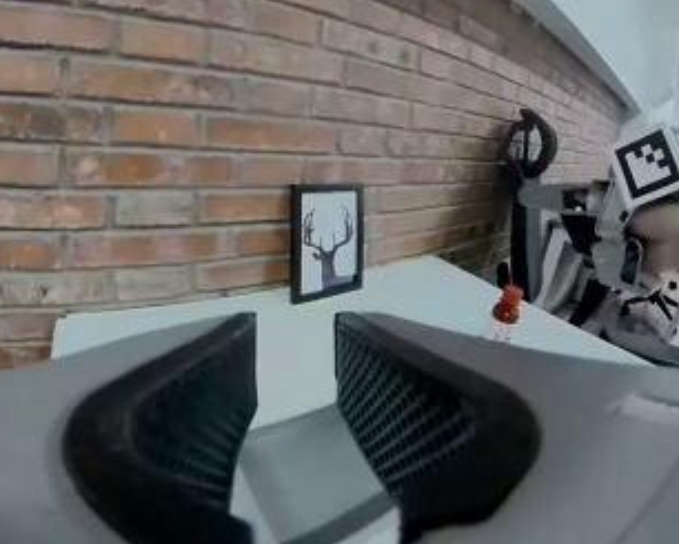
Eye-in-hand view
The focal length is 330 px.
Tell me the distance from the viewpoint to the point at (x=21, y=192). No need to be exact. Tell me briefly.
Around 0.31 m.
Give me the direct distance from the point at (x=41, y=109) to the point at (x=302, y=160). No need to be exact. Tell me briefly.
0.40 m or so.
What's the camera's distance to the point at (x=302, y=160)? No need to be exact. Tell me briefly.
0.53 m or so.
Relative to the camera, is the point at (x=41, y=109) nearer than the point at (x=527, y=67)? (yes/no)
Yes
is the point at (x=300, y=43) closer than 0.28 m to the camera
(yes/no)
No
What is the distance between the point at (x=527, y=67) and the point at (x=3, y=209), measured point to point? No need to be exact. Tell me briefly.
They're about 1.29 m apart.
